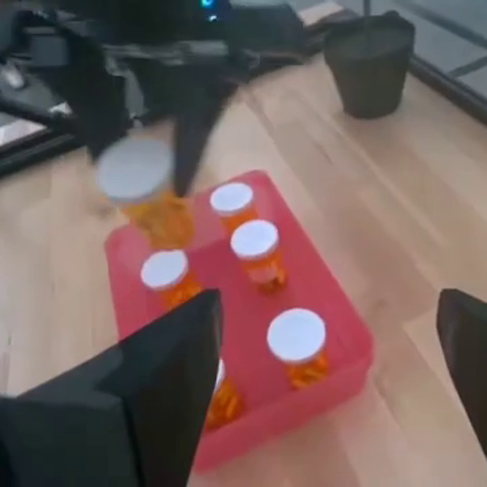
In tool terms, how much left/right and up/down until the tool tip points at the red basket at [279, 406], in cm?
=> 1 centimetre left / 17 centimetres down
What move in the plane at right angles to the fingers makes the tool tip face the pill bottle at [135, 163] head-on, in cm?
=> 9 centimetres left / 1 centimetre up
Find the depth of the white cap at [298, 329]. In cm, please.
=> 34 centimetres
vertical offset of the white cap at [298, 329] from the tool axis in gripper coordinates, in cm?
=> 13 centimetres down
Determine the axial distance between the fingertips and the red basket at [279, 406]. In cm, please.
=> 16 centimetres
